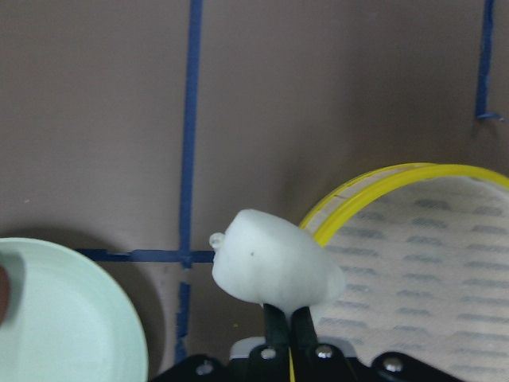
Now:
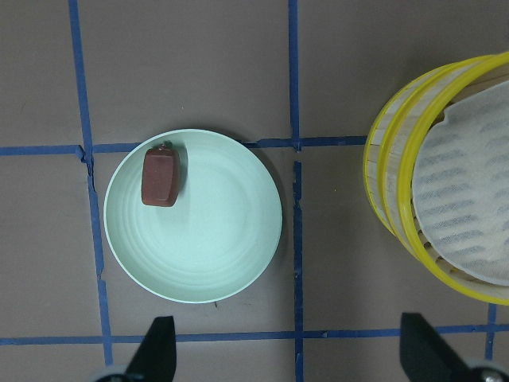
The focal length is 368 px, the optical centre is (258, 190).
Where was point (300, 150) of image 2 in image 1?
[189, 266]
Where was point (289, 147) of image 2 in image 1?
[174, 262]
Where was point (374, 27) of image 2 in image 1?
[295, 113]
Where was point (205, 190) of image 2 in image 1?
[47, 319]
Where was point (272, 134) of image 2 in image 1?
[151, 243]
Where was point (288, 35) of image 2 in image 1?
[181, 113]
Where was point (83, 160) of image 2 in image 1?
out of view
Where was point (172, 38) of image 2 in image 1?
[18, 104]
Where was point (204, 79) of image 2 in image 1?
[60, 163]
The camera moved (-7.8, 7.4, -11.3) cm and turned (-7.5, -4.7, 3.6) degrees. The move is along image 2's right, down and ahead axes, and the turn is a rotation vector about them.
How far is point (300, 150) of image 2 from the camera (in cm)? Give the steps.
Match in image 1: (189, 266)
Lens distortion: small
Corrected for the turn = (189, 266) rotated by (7.5, 4.7, -3.6) degrees = (224, 219)
Parallax in x = 224 - 300 = -76 px
Pixels from centre = 224 - 258 = -34 px
Depth = (focal length · move right - pixels from centre · move ahead) / parallax = (368 · (-7.8) - (-34) · (-11.3)) / (-76) = (-2870.4 - 384.2) / (-76) = -3254.6 / (-76) = 42.8 cm
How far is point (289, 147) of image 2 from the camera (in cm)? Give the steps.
Match in image 1: (174, 262)
Lens distortion: small
Corrected for the turn = (174, 262) rotated by (7.5, 4.7, -3.6) degrees = (209, 216)
Parallax in x = 209 - 289 = -80 px
Pixels from centre = 209 - 258 = -49 px
Depth = (focal length · move right - pixels from centre · move ahead) / parallax = (368 · (-7.8) - (-49) · (-11.3)) / (-80) = (-2870.4 - 553.7) / (-80) = -3424.1 / (-80) = 42.8 cm
